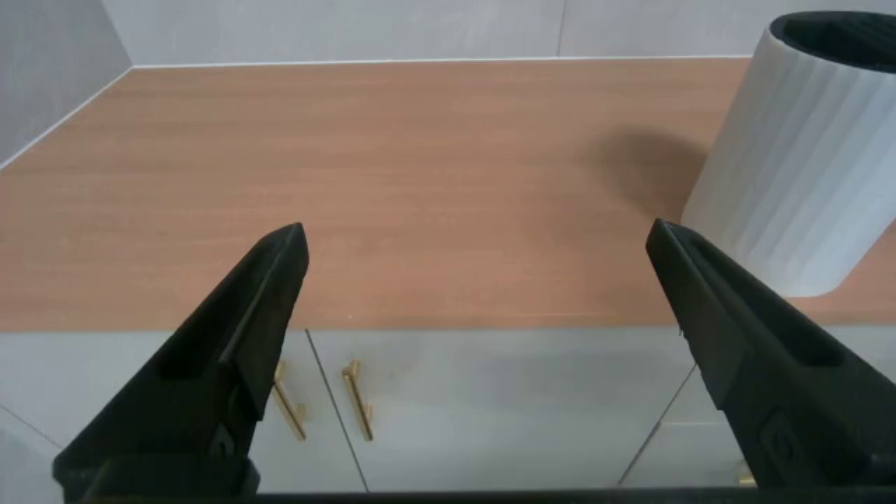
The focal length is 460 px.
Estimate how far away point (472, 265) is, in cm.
45.6
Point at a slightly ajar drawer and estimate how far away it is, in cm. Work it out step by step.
Pixel: (514, 410)
Opposite edges: (340, 411), (664, 408)
Apparent span = sqrt((664 - 340)^2 + (411 - 408)^2) = 324 px
True span ≈ 40.6 cm
Distance = focal length * true span / apparent span = 460 * 40.6 / 324 = 57.6 cm
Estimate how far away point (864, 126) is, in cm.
31.0
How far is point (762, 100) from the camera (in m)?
0.358
